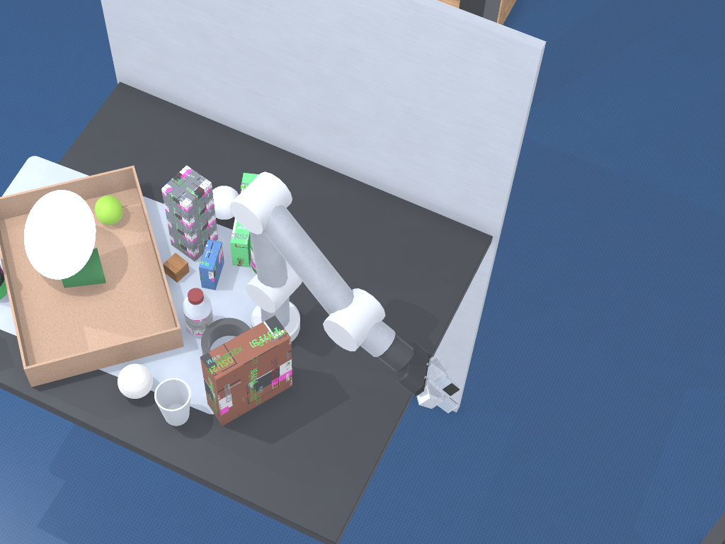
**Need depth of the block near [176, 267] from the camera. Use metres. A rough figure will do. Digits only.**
2.6

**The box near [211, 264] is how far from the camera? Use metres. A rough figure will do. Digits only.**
2.5

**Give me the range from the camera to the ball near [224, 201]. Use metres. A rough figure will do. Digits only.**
2.6

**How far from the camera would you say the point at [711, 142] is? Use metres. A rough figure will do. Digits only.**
3.9

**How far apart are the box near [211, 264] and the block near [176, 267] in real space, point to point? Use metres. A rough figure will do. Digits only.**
0.1

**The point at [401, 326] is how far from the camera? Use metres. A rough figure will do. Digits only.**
2.5

